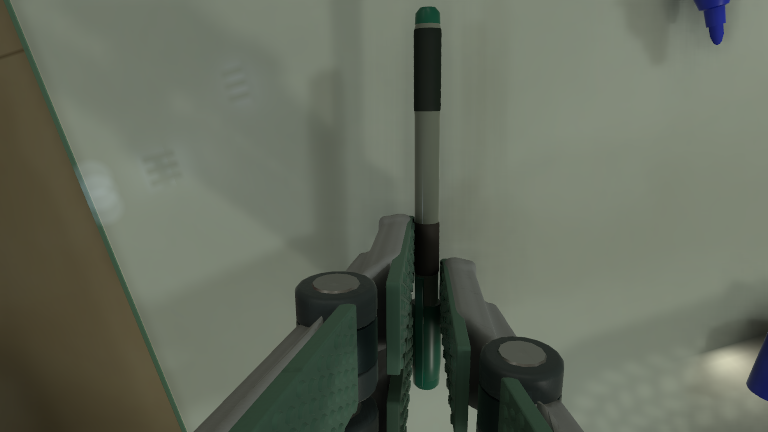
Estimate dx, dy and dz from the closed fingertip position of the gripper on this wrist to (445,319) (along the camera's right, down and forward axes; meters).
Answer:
(0.005, -0.001, -0.016)

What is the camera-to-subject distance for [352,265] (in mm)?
150

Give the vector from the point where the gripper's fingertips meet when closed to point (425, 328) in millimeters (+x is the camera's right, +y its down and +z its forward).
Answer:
(1, 8, 13)

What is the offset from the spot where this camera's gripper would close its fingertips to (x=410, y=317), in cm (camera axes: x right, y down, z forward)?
(-0.5, 0.3, 0.8)

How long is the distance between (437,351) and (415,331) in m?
0.01

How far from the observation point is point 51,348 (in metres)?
0.74

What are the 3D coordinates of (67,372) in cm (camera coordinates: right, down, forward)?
(-48.9, 24.2, 75.3)

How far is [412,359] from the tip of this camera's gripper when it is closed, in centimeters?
2.7

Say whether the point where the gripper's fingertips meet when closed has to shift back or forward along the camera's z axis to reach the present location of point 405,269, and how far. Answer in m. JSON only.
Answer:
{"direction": "back", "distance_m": 0.033}

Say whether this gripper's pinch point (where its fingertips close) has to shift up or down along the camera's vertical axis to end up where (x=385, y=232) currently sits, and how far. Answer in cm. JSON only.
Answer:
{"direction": "up", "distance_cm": 2.9}

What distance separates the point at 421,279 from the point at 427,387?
0.05 m

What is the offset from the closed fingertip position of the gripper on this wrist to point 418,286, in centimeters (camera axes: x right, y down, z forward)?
(-0.2, -0.8, 0.8)

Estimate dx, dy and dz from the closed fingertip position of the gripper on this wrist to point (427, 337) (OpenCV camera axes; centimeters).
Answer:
(0.1, 1.2, 1.4)

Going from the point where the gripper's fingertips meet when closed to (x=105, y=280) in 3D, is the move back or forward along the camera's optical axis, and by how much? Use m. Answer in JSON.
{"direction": "forward", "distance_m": 0.536}

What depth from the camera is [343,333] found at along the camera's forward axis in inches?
4.02

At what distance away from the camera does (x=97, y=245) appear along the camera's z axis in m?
0.69

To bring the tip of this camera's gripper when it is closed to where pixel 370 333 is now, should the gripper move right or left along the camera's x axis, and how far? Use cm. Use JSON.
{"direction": "left", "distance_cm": 1.8}

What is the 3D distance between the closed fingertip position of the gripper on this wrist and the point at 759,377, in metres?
0.15

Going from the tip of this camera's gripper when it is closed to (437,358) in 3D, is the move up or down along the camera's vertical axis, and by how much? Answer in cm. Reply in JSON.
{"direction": "down", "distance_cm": 2.1}
